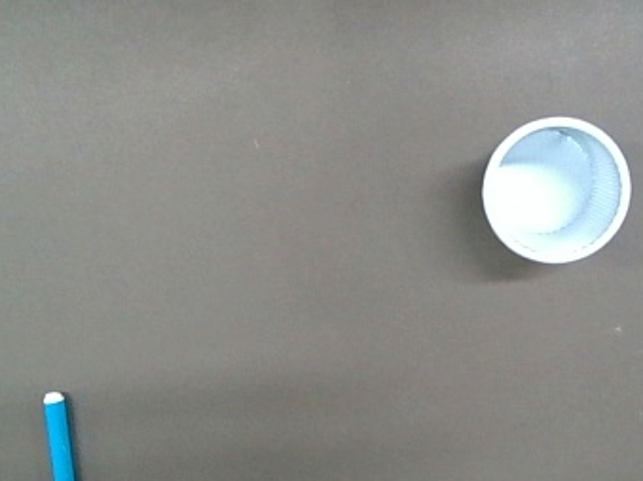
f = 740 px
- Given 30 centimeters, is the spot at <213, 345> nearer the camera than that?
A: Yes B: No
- B
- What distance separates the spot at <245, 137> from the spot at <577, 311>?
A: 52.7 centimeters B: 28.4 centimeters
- B
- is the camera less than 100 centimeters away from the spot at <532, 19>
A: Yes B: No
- A
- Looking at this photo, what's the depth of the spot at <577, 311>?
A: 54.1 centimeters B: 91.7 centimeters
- A
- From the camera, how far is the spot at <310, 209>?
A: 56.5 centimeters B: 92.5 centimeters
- A
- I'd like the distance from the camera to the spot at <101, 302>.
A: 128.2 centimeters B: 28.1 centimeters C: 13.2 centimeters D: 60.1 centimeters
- D
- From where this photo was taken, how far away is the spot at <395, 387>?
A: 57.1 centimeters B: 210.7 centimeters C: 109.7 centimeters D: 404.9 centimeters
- A
